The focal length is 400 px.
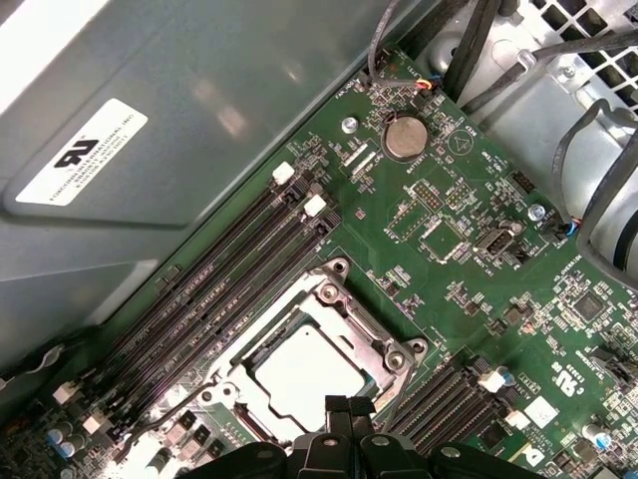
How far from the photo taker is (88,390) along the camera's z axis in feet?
0.63

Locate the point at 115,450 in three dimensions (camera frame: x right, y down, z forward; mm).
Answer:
(-105, 106, 201)

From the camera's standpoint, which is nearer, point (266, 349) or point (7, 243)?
point (7, 243)

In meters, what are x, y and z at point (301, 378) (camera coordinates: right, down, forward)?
(-0.008, 0.064, 0.190)

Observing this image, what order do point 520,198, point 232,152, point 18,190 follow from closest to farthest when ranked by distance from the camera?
point 18,190 < point 232,152 < point 520,198

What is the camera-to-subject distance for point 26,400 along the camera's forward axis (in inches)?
7.98

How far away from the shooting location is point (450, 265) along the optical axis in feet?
0.63

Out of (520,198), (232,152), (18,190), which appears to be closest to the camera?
(18,190)

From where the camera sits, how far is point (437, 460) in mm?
93

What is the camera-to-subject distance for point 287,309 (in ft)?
0.64

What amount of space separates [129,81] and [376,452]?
10.4 centimetres

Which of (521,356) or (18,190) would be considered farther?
(521,356)

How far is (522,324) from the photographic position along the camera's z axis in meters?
0.19

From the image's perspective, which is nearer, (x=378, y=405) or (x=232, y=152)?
(x=232, y=152)

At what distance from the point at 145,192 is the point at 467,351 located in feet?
0.53

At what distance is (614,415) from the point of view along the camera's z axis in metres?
0.19

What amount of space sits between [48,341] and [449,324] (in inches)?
7.32

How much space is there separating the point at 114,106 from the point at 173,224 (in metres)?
0.09

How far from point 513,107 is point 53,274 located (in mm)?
218

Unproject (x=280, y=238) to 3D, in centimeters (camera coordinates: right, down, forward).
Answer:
(-1.9, -0.3, 19.3)

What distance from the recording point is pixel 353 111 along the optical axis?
19.2 centimetres

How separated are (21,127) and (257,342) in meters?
0.15

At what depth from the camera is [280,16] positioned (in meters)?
0.11
